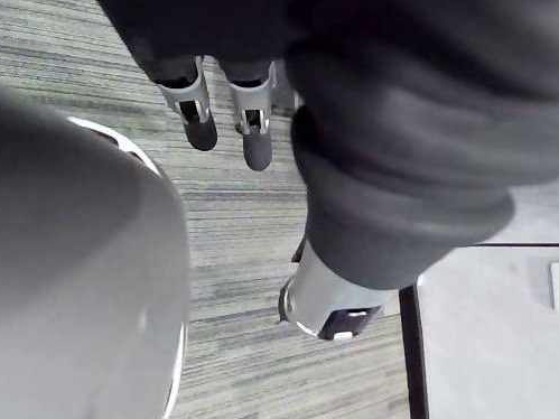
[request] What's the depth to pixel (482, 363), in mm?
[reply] Looks like 671 mm.
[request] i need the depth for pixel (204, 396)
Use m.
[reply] 0.594 m from the camera.
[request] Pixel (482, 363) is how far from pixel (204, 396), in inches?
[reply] 21.3 in
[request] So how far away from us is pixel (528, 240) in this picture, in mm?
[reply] Around 594 mm.
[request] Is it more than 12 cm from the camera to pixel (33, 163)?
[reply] no
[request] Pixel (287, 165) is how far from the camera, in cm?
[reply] Depth: 70.5 cm.
